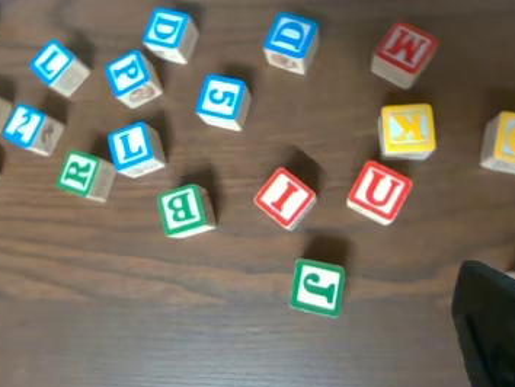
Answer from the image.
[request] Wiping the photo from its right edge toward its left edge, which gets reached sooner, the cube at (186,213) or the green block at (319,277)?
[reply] The green block.
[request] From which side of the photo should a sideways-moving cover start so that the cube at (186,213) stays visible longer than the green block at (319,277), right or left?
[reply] Right.
